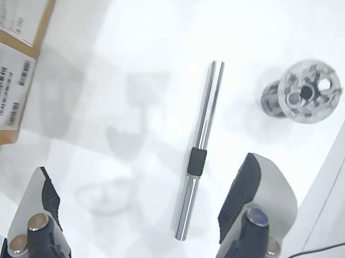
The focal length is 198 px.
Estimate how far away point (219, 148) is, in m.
0.248
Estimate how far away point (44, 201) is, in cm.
9.3
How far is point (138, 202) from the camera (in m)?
0.272
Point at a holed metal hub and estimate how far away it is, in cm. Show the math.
Position in the image: (300, 97)
Opposite edges: (284, 72), (322, 120)
Span in pixels = sqrt((322 - 284)^2 + (120 - 72)^2) = 61 px
Actual span: about 6.0 cm
Depth = focal length * actual span / span in pixels = 198 * 6.0 / 61 = 19.5 cm
